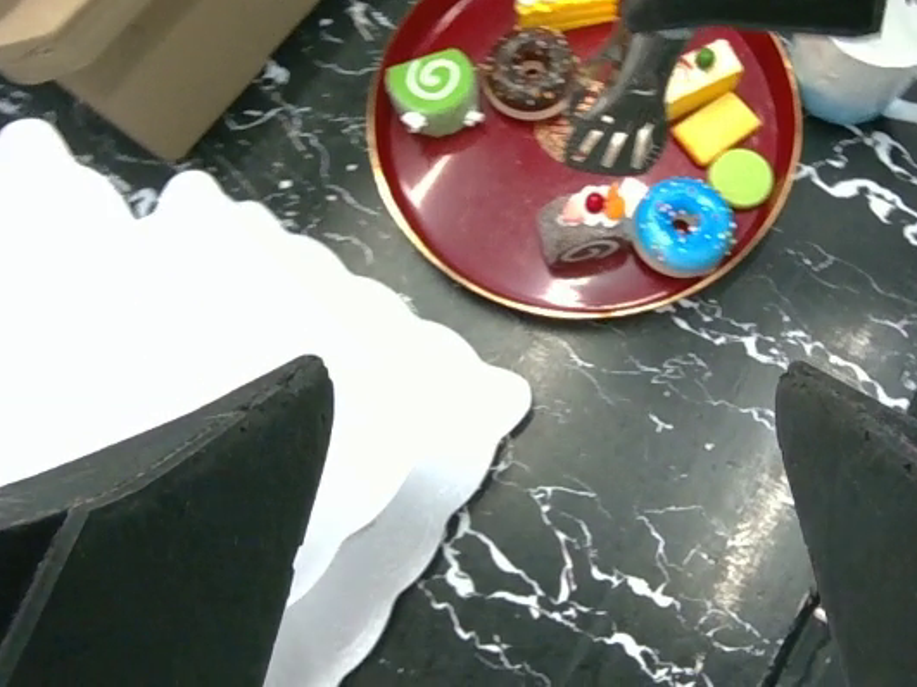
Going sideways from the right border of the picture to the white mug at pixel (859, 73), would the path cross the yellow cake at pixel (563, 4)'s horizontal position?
no
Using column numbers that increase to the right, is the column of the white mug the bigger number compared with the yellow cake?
yes
